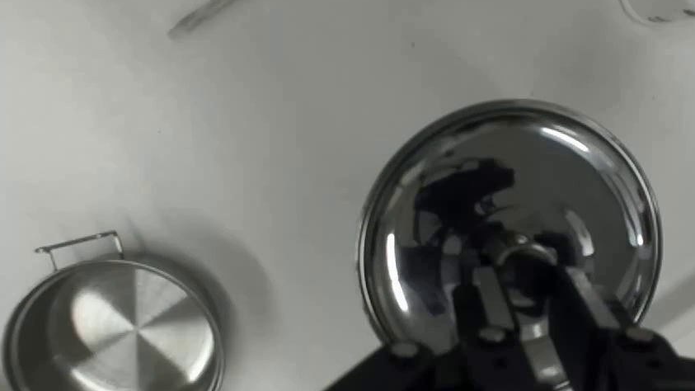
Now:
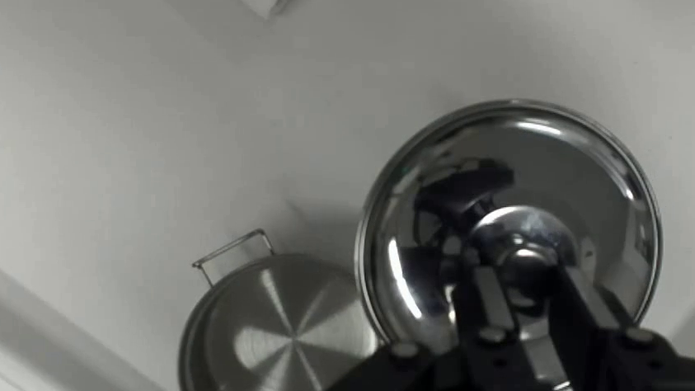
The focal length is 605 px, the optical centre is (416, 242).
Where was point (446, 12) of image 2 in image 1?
[350, 69]
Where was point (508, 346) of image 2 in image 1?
on the gripper
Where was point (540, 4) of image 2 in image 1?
[442, 83]
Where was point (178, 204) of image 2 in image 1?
[51, 181]
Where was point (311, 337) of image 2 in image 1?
[154, 330]
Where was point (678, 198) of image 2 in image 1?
hidden
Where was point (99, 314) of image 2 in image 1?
out of view
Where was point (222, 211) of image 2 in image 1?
[93, 197]
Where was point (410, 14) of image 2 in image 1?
[316, 62]
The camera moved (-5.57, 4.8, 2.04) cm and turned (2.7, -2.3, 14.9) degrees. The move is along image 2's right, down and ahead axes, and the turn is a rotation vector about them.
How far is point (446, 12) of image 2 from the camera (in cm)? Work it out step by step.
Same point in image 1: (350, 69)
Lens distortion: small
Corrected for the turn = (350, 69) rotated by (-2.7, 2.3, -14.9) degrees = (337, 119)
Disparity in x = 337 - 446 = -109 px
Pixels from centre = 337 - 416 = -79 px
Depth = (focal length · move right - pixels from centre · move ahead) / disparity = (605 · (-5.57) - (-79) · 2.04) / (-109) = (-3369.85 - (-161.16)) / (-109) = -3208.69 / (-109) = 29.4 cm
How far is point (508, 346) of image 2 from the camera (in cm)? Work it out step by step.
Same point in image 1: it moves with the camera, so can't triangulate
Estimated depth ≈ 12.6 cm
